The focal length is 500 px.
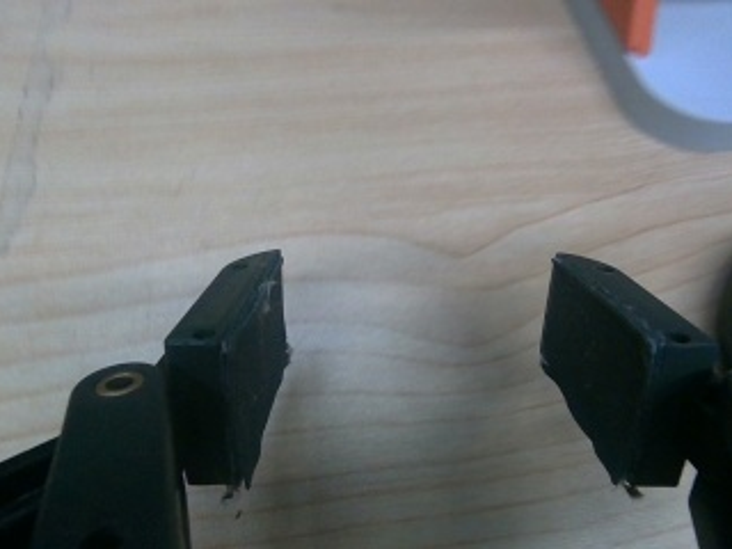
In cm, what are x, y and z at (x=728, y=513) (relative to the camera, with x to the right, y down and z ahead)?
(4.5, 3.0, 6.0)

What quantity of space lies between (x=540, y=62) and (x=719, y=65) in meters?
0.05

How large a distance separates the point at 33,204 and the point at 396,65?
11.9 cm

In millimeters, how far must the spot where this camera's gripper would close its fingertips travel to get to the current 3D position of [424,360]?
13

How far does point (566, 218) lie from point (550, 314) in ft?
0.16

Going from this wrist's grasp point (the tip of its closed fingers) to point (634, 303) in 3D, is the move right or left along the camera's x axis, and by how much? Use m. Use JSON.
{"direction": "right", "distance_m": 0.031}

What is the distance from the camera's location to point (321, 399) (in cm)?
11.2

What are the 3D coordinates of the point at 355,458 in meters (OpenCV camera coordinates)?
(-0.002, 0.039, 0.106)

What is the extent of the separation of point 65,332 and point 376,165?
0.303 ft

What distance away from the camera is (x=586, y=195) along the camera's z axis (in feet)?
0.46

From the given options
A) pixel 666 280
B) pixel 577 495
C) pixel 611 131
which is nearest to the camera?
pixel 577 495

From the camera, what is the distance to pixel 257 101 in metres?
0.16

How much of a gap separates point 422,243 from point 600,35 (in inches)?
3.88

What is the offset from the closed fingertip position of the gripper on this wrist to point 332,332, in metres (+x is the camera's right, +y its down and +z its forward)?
(-0.019, 0.007, 0.007)

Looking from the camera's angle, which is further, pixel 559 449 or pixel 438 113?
pixel 438 113

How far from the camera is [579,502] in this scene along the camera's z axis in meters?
0.10

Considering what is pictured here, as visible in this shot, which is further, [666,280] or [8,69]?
[8,69]

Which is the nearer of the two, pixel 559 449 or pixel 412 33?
pixel 559 449

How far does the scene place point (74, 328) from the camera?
0.399ft

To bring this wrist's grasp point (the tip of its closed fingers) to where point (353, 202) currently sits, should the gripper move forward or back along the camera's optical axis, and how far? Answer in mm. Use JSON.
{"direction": "forward", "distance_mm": 26}

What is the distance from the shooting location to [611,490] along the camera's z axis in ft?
0.34

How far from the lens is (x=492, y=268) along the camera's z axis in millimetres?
128

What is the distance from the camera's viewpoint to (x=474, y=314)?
0.401ft

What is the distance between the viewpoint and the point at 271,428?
0.359ft

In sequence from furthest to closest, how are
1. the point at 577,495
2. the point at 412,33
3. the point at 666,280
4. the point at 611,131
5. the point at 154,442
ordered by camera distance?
the point at 412,33, the point at 611,131, the point at 666,280, the point at 577,495, the point at 154,442

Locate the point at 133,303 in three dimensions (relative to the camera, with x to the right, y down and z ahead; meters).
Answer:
(-0.058, 0.007, 0.125)

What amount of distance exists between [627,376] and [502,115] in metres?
0.10
